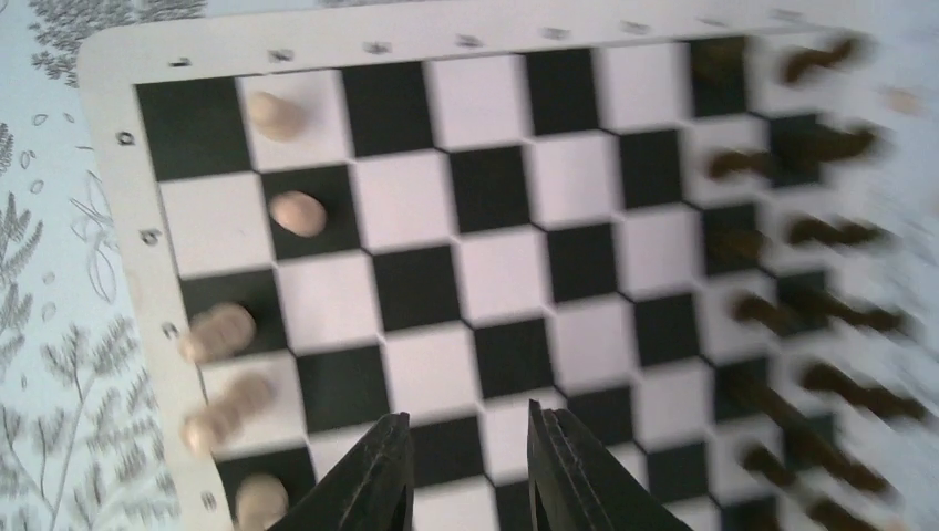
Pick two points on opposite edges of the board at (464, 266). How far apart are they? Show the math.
Actual size ~ 32.2 cm
Endpoints: (124, 266), (843, 266)
Apparent size = 843 - 124 = 719 px
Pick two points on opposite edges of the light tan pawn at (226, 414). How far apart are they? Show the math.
Actual size ~ 1.4 cm
Endpoints: (214, 398), (239, 429)
Apparent size = sqrt((239 - 214)**2 + (429 - 398)**2) = 40 px
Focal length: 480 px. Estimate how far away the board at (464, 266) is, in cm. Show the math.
Depth = focal length * actual size / apparent size = 480 * 32.2 / 719 = 21.5 cm
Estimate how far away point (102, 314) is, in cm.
18.4
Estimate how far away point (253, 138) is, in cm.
18.4
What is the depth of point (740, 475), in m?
0.24
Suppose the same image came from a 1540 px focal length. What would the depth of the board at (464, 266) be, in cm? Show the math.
Depth = focal length * actual size / apparent size = 1540 * 32.2 / 719 = 69.0 cm
